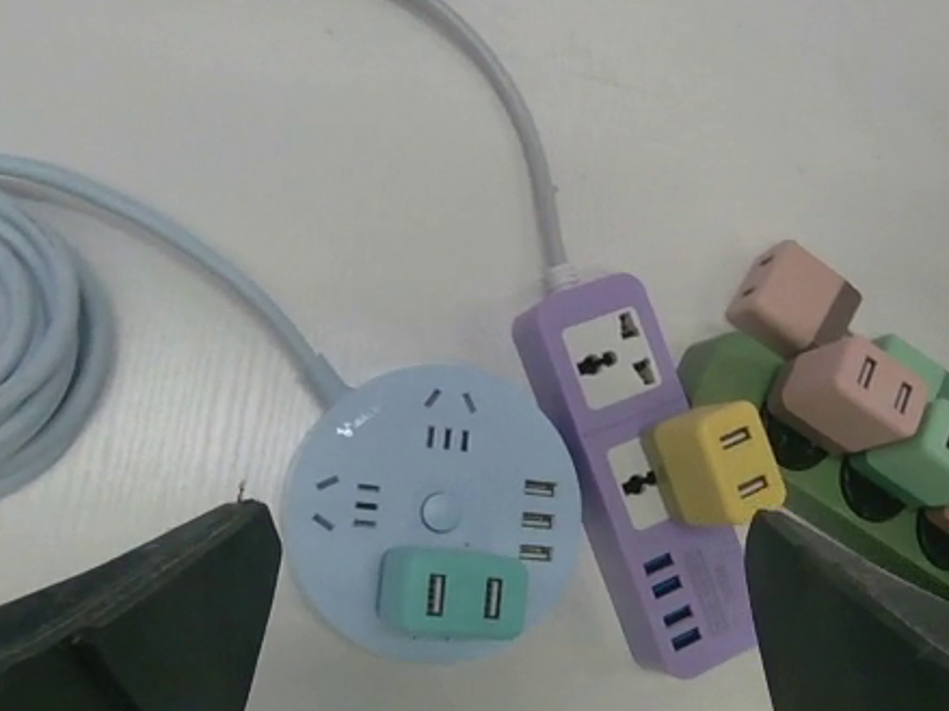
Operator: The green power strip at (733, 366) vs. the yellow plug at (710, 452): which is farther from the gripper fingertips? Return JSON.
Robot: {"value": "green power strip"}
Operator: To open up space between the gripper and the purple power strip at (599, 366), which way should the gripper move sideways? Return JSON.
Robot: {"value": "left"}
